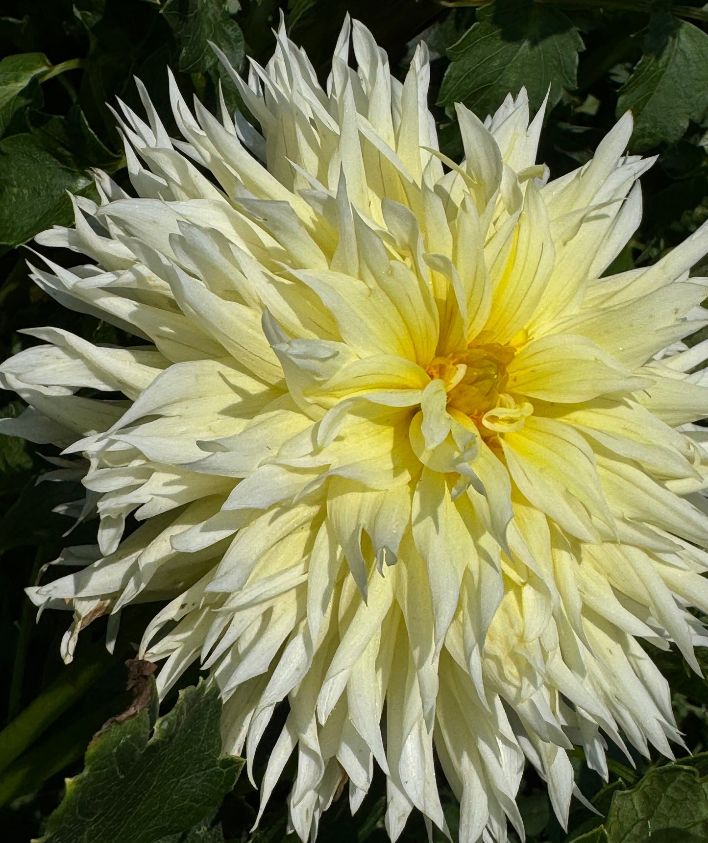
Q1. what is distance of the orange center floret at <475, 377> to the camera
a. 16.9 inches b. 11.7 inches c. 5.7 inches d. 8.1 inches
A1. a

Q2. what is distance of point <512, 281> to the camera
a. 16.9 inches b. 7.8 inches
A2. a

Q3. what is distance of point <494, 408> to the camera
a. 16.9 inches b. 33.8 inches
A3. a

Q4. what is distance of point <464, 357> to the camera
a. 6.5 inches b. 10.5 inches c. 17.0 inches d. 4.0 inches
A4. c

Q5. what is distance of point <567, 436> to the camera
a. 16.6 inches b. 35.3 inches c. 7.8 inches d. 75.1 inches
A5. a

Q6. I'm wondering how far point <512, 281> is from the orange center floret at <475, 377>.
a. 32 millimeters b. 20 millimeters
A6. a

